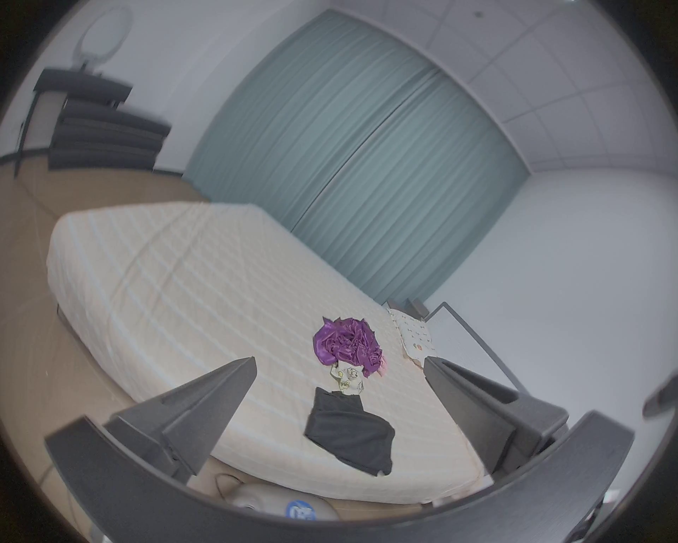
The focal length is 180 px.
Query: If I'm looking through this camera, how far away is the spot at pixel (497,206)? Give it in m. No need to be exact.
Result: Looks like 1.64 metres.
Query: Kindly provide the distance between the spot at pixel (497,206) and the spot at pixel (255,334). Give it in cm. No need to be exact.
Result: 257 centimetres
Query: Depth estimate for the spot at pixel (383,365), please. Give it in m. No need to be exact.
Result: 0.80 metres from the camera.
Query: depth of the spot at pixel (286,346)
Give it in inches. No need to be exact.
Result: About 23 inches.
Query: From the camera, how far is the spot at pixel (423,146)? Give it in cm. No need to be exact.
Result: 153 centimetres or so.
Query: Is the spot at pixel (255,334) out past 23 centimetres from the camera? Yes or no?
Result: Yes.
